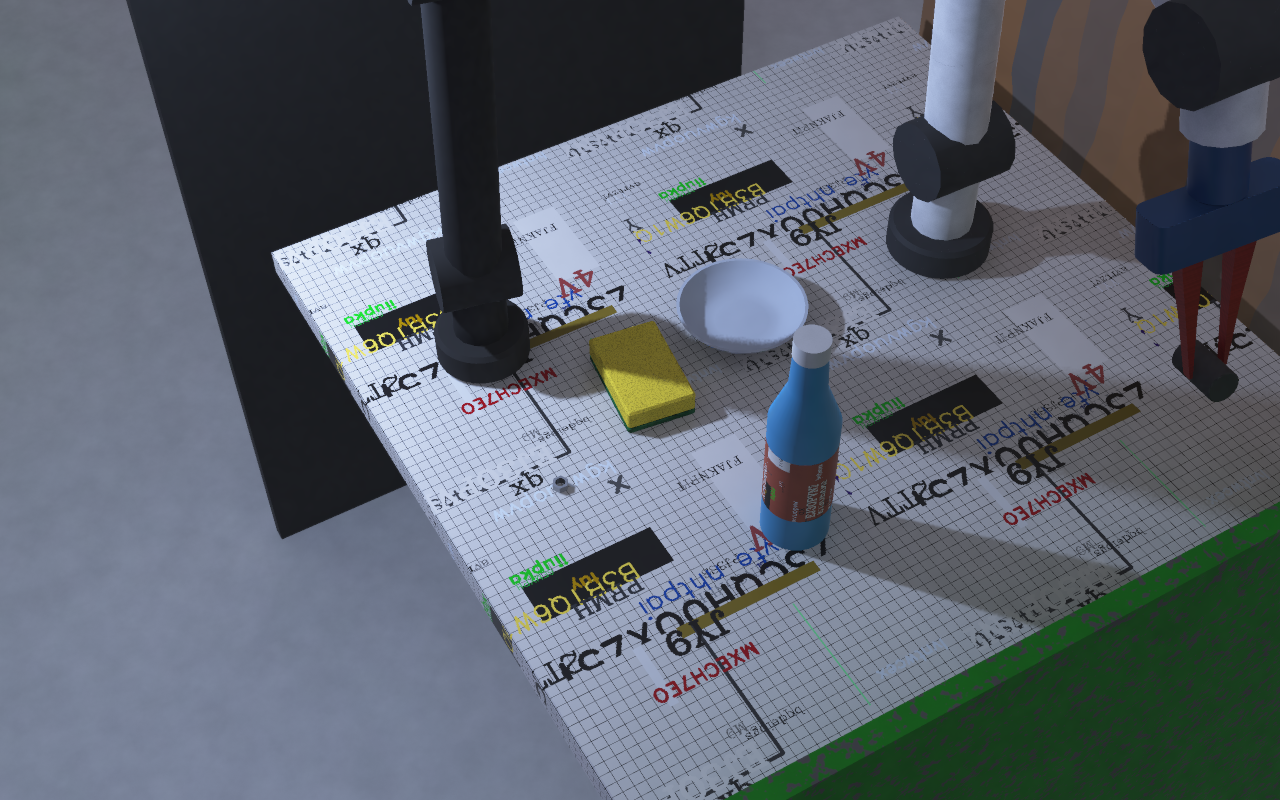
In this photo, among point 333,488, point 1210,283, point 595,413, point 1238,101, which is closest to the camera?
point 1238,101

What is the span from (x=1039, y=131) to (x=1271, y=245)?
0.33m

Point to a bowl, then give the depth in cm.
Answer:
(742, 305), 162.6 cm

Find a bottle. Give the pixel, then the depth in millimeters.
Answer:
(802, 447), 1337 millimeters

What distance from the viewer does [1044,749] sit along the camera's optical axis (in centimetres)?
127.3

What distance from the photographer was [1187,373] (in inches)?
53.64

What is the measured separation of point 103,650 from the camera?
94.52 inches

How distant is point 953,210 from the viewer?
1608 mm

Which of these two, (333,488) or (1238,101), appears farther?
(333,488)

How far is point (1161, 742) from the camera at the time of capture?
4.637ft

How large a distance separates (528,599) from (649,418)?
212mm

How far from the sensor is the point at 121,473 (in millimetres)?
2611

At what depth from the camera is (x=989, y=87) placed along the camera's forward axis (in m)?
1.52

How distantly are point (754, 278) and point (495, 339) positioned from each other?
26.4 centimetres

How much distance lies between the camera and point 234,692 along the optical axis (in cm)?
235.4

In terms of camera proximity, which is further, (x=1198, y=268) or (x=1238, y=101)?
(x=1198, y=268)

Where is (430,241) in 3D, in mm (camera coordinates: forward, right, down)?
(1494, -184, -140)

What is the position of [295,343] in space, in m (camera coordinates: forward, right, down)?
(2.266, -0.460, -0.075)

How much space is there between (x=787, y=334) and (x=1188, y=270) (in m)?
0.41
